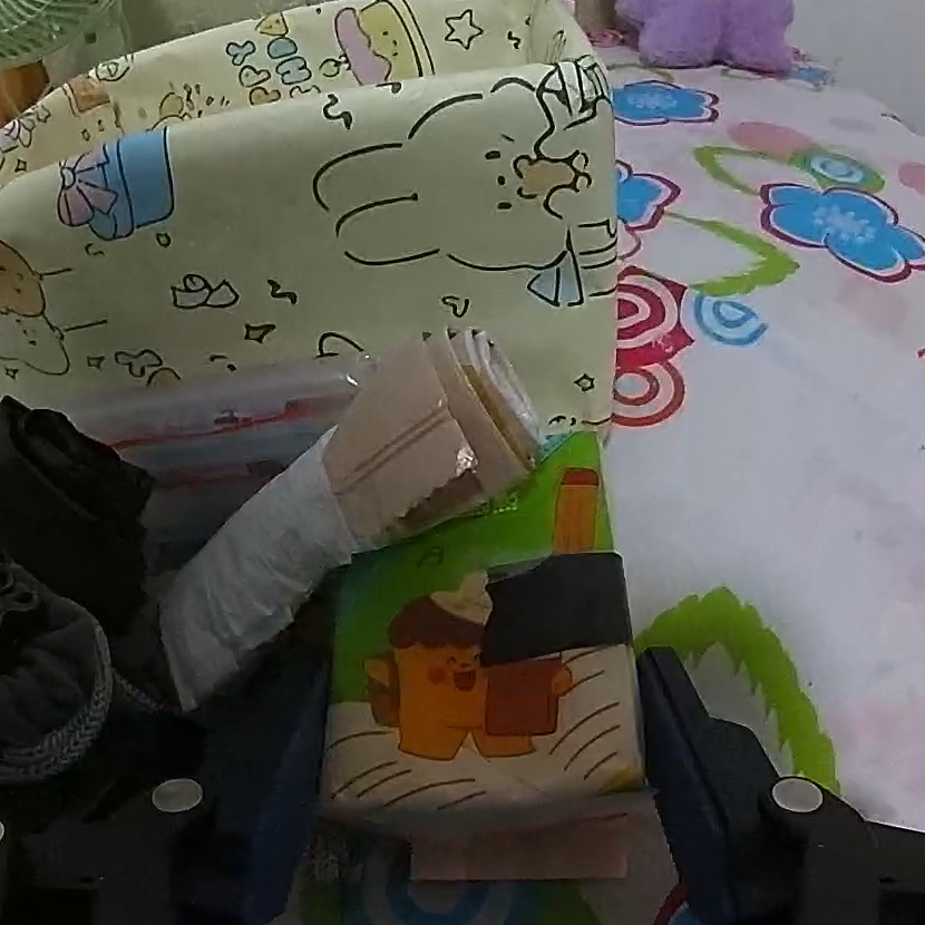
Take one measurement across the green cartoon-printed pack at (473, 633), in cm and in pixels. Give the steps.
True span ≈ 4.8 cm
Edges: (334, 642), (628, 624)
Span in pixels = sqrt((628 - 334)^2 + (642 - 624)^2) = 295 px
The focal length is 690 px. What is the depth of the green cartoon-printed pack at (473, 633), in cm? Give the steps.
Depth = focal length * true span / span in pixels = 690 * 4.8 / 295 = 11.2 cm
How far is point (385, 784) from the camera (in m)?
0.096
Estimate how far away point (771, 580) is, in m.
0.144
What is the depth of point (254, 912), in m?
0.064
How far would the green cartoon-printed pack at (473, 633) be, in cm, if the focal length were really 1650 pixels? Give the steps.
Depth = focal length * true span / span in pixels = 1650 * 4.8 / 295 = 26.8 cm
